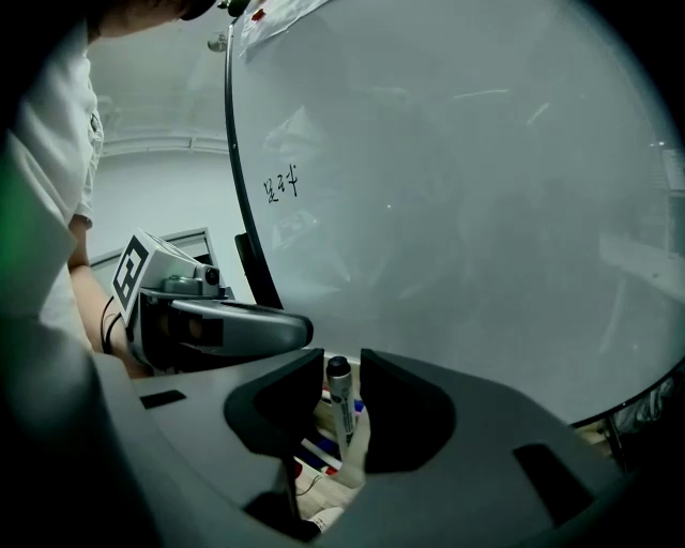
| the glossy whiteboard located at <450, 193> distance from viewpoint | 0.08 m |
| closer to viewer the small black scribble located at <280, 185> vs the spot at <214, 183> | The small black scribble located at <280, 185> |
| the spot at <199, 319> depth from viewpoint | 0.09 m |
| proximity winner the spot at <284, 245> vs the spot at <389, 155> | The spot at <389, 155> |
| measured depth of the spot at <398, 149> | 0.08 m |
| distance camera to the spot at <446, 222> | 0.08 m |
